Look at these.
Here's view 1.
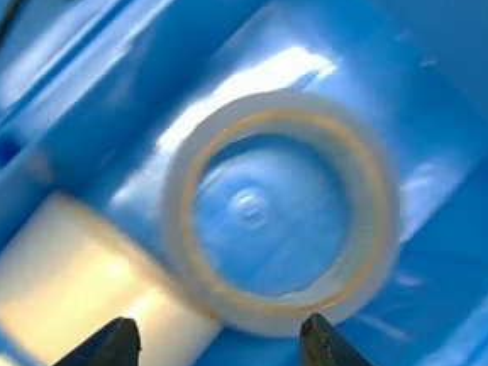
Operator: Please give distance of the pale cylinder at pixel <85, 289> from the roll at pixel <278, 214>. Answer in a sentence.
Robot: The actual distance between the pale cylinder at pixel <85, 289> and the roll at pixel <278, 214> is close to 11.5 centimetres.
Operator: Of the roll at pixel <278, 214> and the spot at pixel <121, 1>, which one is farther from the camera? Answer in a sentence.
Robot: Given the spot at pixel <121, 1> and the roll at pixel <278, 214>, the farther one from the lens is the roll at pixel <278, 214>.
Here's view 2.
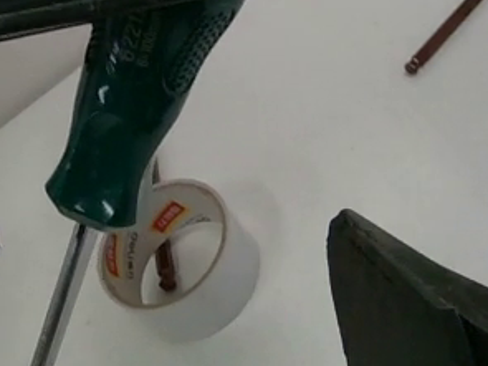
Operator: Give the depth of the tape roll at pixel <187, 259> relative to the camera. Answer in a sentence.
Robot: Looking through the camera, the tape roll at pixel <187, 259> is about 42.7 centimetres away.
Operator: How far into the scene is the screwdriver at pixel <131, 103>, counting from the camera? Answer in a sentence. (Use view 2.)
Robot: From where the picture was taken, the screwdriver at pixel <131, 103> is about 13.0 centimetres away.
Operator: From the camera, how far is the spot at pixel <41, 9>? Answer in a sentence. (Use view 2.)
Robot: The spot at pixel <41, 9> lies at roughly 10.8 centimetres from the camera.
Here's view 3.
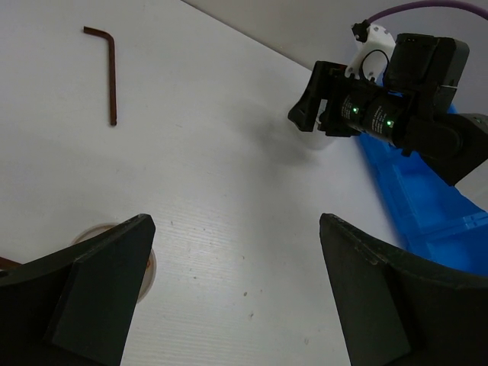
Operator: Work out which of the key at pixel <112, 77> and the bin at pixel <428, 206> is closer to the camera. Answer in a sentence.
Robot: Depth-wise, of the key at pixel <112, 77> and the bin at pixel <428, 206>, the nearer is the key.
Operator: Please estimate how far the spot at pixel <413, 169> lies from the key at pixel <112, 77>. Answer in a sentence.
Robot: Taking depth into account, the spot at pixel <413, 169> and the key at pixel <112, 77> are 61.2 centimetres apart.
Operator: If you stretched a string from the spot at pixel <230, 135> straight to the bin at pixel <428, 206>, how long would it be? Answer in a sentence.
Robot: The Euclidean distance from the spot at pixel <230, 135> to the bin at pixel <428, 206> measures 48.5 centimetres.
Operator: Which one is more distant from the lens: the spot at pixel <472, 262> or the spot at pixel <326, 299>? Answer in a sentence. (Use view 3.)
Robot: For the spot at pixel <472, 262> versus the spot at pixel <326, 299>, the deeper object is the spot at pixel <472, 262>.
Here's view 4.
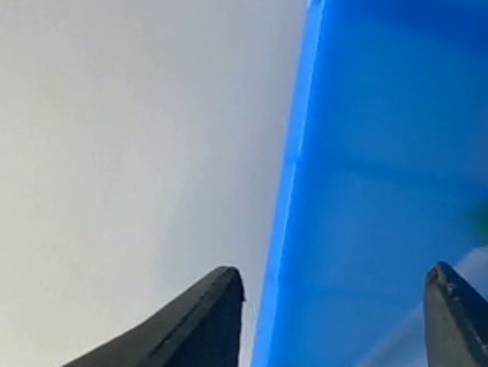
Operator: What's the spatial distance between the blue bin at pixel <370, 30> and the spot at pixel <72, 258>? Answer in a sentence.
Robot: As the crow flies, the blue bin at pixel <370, 30> to the spot at pixel <72, 258> is 11.7 centimetres.
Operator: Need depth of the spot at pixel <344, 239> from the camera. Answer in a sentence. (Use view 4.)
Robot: The depth at the spot at pixel <344, 239> is 20.4 centimetres.
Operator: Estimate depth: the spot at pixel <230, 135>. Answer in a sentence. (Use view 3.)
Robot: The distance from the camera to the spot at pixel <230, 135> comes out to 47.1 centimetres.
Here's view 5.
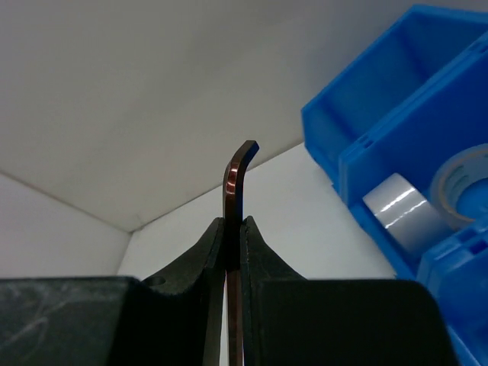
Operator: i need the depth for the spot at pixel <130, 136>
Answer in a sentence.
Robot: From where the picture was taken, the spot at pixel <130, 136> is about 67.0 centimetres away.
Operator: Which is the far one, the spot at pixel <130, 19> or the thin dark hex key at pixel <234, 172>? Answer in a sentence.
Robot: Comparing how far the spot at pixel <130, 19> and the thin dark hex key at pixel <234, 172> are from the camera, the farther is the spot at pixel <130, 19>.
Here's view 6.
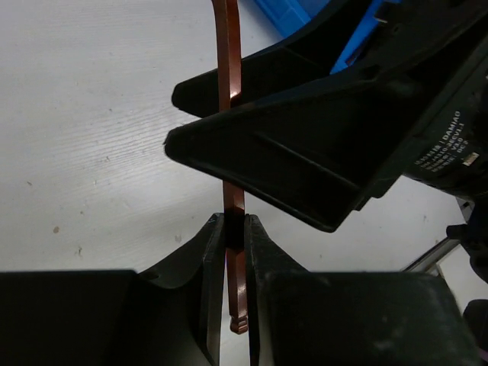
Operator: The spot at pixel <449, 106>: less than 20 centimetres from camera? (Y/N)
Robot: Y.
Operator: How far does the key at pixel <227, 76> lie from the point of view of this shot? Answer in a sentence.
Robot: The distance from the camera to the key at pixel <227, 76> comes out to 12.3 centimetres.
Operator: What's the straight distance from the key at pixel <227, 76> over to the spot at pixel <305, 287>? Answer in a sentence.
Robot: The key at pixel <227, 76> and the spot at pixel <305, 287> are 10.7 centimetres apart.
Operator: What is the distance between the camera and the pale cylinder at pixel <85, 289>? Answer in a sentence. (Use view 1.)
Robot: The range from the camera to the pale cylinder at pixel <85, 289> is 22.3 centimetres.
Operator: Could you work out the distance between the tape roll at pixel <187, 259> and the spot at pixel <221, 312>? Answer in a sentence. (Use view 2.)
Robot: The tape roll at pixel <187, 259> and the spot at pixel <221, 312> sit about 6.7 centimetres from each other.
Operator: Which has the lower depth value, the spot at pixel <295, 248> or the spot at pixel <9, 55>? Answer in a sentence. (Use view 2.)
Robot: Weighing the spot at pixel <295, 248> against the spot at pixel <9, 55> for camera distance, the nearer is the spot at pixel <295, 248>.
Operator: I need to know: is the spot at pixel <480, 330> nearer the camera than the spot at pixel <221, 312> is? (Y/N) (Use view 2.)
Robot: Y.
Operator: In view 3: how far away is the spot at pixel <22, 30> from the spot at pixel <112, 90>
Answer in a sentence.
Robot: As the crow flies, the spot at pixel <112, 90> to the spot at pixel <22, 30> is 12.6 centimetres.
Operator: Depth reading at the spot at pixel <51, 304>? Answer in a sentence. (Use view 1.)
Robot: The spot at pixel <51, 304> appears at a camera distance of 22.3 centimetres.
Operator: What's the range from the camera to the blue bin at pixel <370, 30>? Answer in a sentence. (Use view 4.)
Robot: By my estimate, the blue bin at pixel <370, 30> is 20.4 centimetres from the camera.
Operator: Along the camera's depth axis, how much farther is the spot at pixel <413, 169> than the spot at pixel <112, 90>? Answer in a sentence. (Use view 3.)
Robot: Measured from the camera, the spot at pixel <413, 169> sits behind the spot at pixel <112, 90> by 24.9 centimetres.
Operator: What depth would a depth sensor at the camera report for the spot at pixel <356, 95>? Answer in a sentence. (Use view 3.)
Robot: The estimated depth of the spot at pixel <356, 95> from the camera is 38.4 centimetres.
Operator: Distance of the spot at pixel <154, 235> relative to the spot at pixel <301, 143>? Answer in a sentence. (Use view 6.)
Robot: The actual distance between the spot at pixel <301, 143> and the spot at pixel <154, 235> is close to 21.8 centimetres.
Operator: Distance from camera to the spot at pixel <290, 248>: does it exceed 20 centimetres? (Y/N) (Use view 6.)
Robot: Y.
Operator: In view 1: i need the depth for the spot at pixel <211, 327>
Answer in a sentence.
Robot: The spot at pixel <211, 327> lies at roughly 24.3 centimetres from the camera.
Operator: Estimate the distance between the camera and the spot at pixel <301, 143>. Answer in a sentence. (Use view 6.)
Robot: The depth of the spot at pixel <301, 143> is 11.6 centimetres.
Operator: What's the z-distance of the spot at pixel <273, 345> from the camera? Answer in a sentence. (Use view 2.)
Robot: The camera sees the spot at pixel <273, 345> at a depth of 35.6 centimetres.
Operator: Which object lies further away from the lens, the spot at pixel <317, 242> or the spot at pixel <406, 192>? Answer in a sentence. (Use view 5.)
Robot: Looking at the spot at pixel <317, 242> and the spot at pixel <406, 192>, the one further back is the spot at pixel <317, 242>.
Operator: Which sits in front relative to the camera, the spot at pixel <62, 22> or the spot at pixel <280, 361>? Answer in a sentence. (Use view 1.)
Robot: Out of the spot at pixel <62, 22> and the spot at pixel <280, 361>, closest to the camera is the spot at pixel <62, 22>.
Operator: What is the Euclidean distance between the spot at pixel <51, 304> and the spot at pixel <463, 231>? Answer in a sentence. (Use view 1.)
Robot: The distance from the spot at pixel <51, 304> to the spot at pixel <463, 231> is 16.1 centimetres.
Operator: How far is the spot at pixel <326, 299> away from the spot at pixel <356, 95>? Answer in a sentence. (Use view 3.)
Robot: The straight-line distance between the spot at pixel <326, 299> and the spot at pixel <356, 95> is 29.1 centimetres.
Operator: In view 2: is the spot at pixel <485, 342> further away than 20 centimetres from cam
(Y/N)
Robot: N.
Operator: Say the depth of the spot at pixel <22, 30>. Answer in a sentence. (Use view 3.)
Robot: Measured from the camera, the spot at pixel <22, 30> is 37.6 centimetres away.
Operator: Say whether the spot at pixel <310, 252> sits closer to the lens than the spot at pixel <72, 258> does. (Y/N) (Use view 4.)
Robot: Y.
